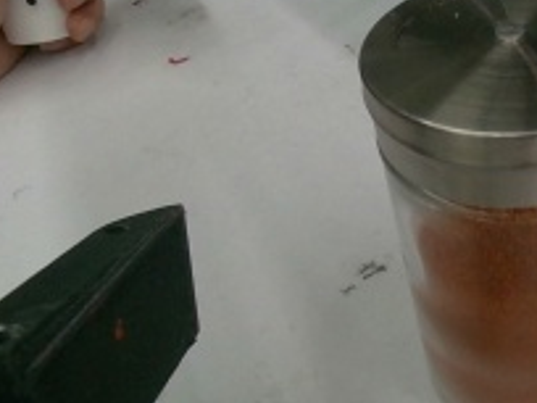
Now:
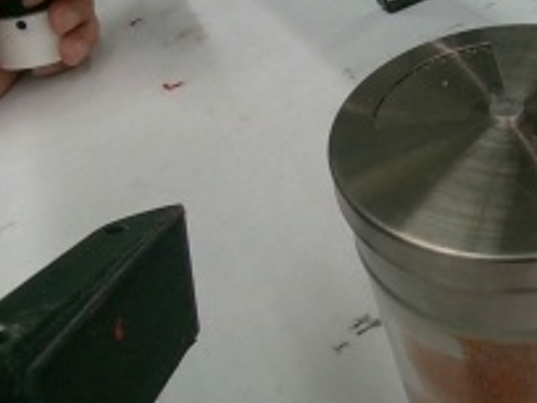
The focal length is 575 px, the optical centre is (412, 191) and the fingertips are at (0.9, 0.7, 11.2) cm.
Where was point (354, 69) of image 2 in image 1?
[353, 45]
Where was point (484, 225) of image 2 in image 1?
[492, 112]
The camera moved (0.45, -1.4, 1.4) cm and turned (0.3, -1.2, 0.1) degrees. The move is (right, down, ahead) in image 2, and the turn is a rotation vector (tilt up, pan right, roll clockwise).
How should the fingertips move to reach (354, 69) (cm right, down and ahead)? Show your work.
In image 1: (353, 45)
Lens distortion: small, but the shift is too small to rely on once the turn is undone
Depth ≈ 28.0 cm
Right of the camera = (x - centre x) · depth / focal length = (354 - 412) · 28.0 / 575 = -2.8 cm
Down from the camera = (y - centre y) · depth / focal length = (69 - 191) · 28.0 / 575 = -5.9 cm
From the fingertips = (right, down, depth) - fingertips = (-2.8, -5.9, 28.0) - (0.9, 0.7, 11.2) = (-3.7, -6.6, 16.8) cm
Between the fingers? no
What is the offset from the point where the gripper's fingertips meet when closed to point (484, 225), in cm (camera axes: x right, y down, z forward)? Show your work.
In image 1: (492, 112)
Lens distortion: small
Corrected for the turn = (492, 112) rotated by (-0.3, 1.2, -0.1) degrees = (504, 115)
Parallax in y = 115 - 225 = -110 px
Pixels from centre = 115 - 191 = -76 px
Depth = (focal length · move down - pixels from centre · move ahead) / parallax = (575 · (-1.4) - (-76) · 1.4) / (-110) = (-805 - (-106.4)) / (-110) = -698.6 / (-110) = 6.4 cm
Right of the camera = (x - centre x) · depth / focal length = (484 - 412) · 6.4 / 575 = 0.8 cm
Down from the camera = (y - centre y) · depth / focal length = (225 - 191) · 6.4 / 575 = 0.4 cm
From the fingertips = (right, down, depth) - fingertips = (0.8, 0.4, 6.4) - (0.9, 0.7, 11.2) = (-0.1, -0.3, -4.8) cm
Between the fingers? maybe
